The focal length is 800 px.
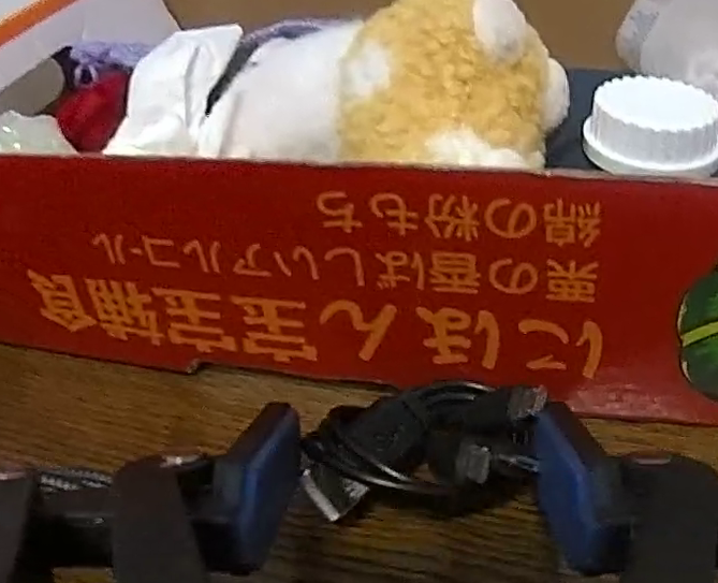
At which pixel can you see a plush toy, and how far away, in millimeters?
[418,91], 202 millimeters

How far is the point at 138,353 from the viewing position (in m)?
0.220

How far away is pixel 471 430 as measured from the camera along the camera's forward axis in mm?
155

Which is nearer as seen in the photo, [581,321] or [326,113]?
[581,321]

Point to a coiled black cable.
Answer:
(418, 439)

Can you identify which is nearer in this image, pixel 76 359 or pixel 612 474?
pixel 612 474

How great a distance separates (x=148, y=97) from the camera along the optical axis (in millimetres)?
256

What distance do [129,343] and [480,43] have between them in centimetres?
12.6

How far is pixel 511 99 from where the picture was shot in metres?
0.205

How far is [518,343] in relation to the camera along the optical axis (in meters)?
0.178

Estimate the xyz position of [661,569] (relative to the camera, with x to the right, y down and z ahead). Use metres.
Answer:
(0.028, 0.027, 0.069)

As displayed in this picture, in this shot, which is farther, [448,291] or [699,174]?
[699,174]

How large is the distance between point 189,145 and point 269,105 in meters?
0.036

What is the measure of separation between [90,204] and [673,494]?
150mm

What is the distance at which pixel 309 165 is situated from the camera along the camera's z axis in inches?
6.37

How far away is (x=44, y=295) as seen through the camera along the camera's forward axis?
214 mm

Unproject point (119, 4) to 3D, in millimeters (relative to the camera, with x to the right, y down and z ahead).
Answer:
(-120, -139, 364)

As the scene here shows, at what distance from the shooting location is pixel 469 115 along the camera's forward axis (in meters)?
0.200

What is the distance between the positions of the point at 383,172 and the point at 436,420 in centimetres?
5.1
